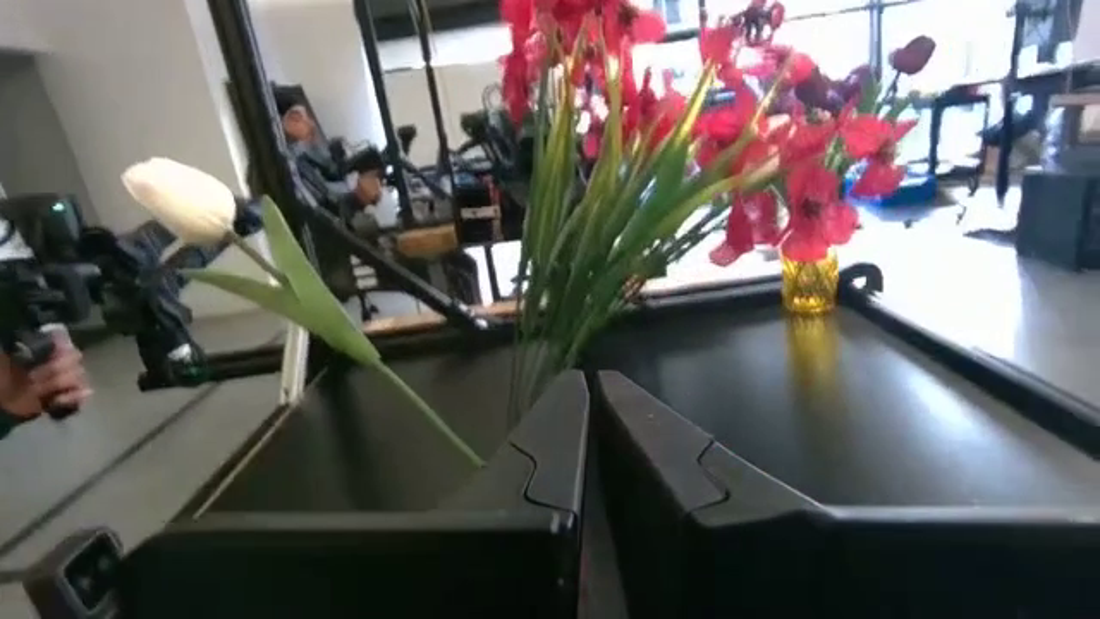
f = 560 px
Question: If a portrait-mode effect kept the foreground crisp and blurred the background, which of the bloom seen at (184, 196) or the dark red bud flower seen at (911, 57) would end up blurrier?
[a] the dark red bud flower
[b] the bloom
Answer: a

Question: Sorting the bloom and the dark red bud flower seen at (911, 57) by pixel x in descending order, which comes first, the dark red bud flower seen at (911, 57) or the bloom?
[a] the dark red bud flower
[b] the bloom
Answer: a

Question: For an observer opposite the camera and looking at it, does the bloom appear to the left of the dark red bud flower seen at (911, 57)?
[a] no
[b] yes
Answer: a

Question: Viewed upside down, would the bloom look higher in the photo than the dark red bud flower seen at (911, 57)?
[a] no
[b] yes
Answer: b

